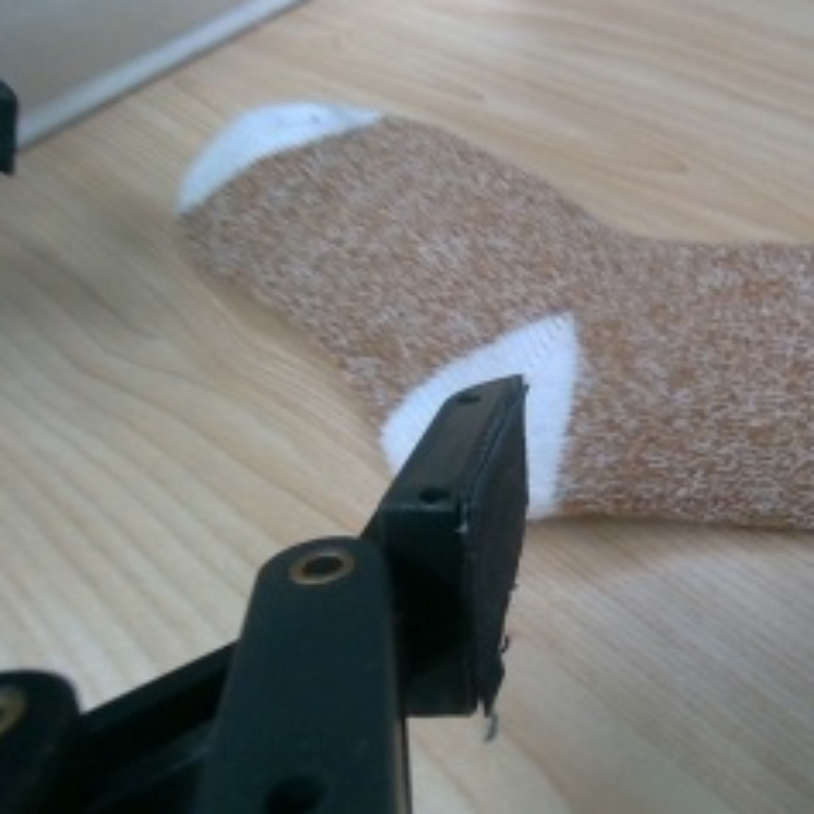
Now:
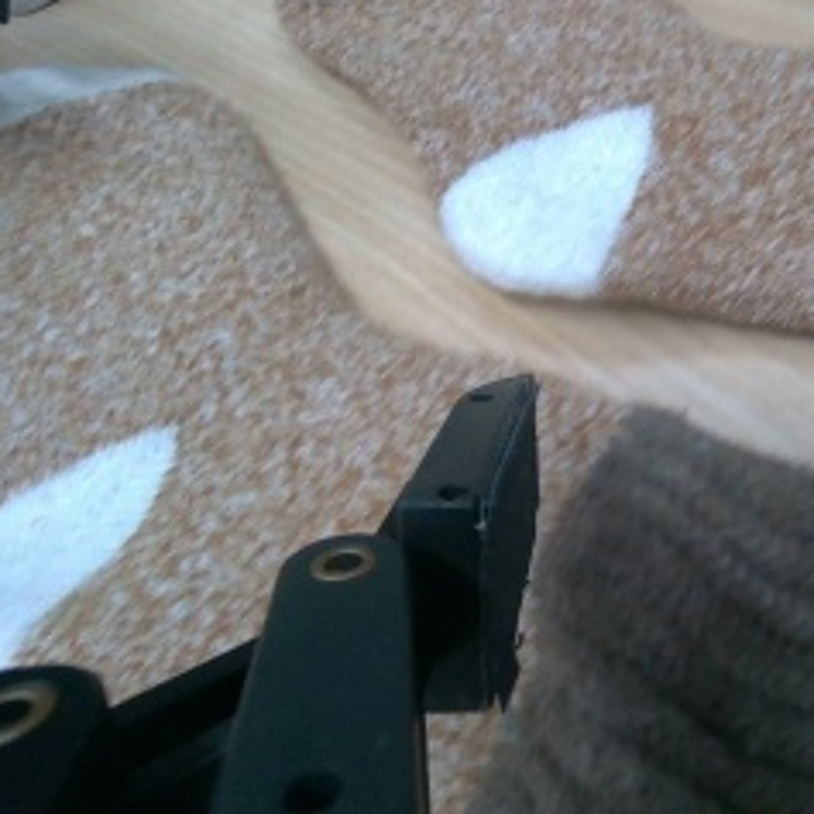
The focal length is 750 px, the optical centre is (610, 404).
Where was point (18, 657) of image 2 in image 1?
out of view
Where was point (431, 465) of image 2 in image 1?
on the gripper
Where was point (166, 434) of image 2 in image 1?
out of view
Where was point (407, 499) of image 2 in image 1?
on the gripper
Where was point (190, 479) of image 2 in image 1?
out of view
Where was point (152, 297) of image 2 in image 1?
out of view
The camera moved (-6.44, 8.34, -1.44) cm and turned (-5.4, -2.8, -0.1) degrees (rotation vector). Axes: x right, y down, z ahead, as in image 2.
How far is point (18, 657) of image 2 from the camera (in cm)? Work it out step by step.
In image 1: out of view, so can't triangulate
Depth ~ 11.5 cm
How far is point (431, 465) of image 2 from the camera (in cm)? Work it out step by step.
In image 1: it moves with the camera, so can't triangulate
Depth ~ 7.8 cm
